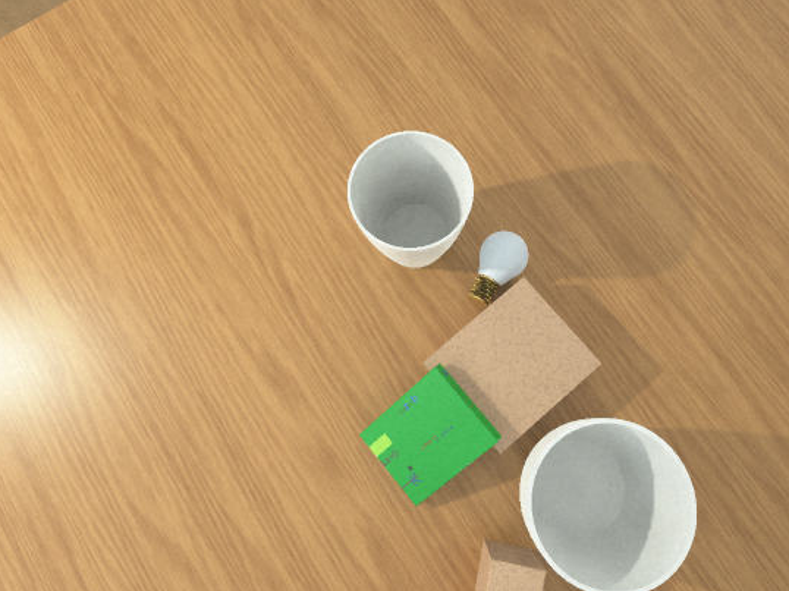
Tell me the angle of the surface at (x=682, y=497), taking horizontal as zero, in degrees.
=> 89°
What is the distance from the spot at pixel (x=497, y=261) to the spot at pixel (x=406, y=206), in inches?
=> 3.2 in
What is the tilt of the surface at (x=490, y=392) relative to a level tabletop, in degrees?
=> 0°
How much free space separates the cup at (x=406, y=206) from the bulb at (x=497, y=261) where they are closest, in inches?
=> 0.8 in
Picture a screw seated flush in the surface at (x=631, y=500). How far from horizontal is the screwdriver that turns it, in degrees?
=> 23°
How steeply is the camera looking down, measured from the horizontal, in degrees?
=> 79°
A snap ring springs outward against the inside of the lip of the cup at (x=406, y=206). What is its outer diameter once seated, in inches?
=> 2.7 in
